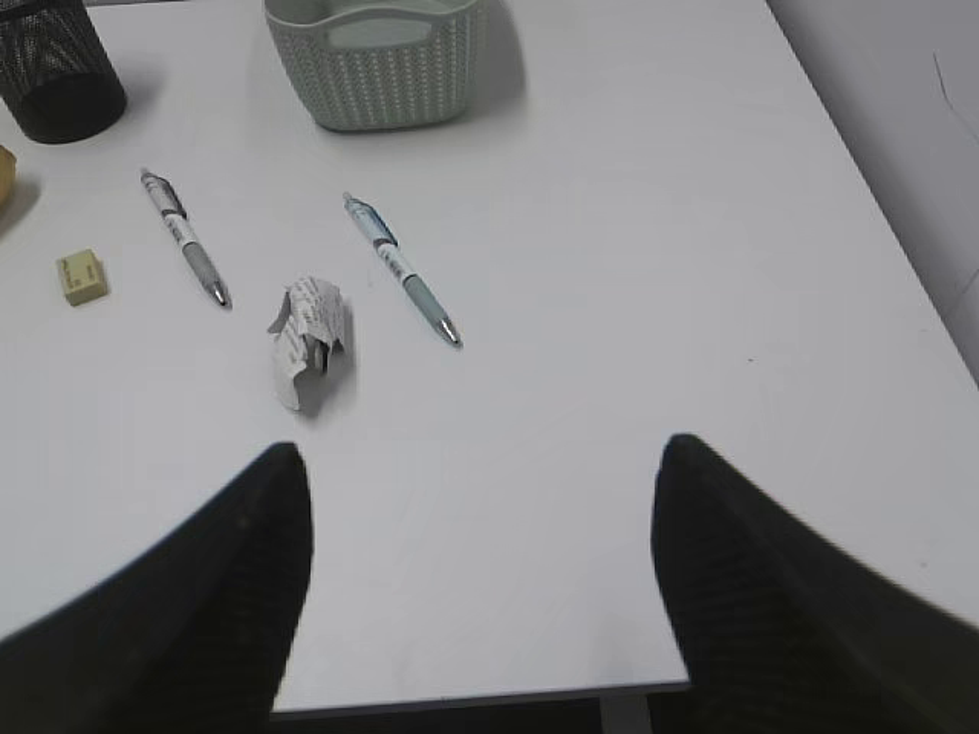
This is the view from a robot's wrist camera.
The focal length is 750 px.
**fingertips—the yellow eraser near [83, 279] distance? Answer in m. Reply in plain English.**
Straight-line range from the fingertips to the yellow eraser near [83, 279]: 0.409 m.

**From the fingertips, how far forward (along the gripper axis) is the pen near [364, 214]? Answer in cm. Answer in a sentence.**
Looking down the gripper's axis, the fingertips are behind the pen near [364, 214] by 37.3 cm.

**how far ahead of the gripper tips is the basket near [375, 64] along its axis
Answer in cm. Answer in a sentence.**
Depth-wise, along the approach, the basket near [375, 64] lies in front of the fingers by 41.9 cm.

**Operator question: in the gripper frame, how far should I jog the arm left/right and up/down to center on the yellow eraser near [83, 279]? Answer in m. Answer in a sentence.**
The alignment correction needed for the yellow eraser near [83, 279] in the tool frame is 0.231 m left and 0.080 m down.

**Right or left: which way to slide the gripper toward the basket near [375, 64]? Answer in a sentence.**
With respect to the fingers, the basket near [375, 64] is located on the left.

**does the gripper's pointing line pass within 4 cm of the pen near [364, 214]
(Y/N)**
N

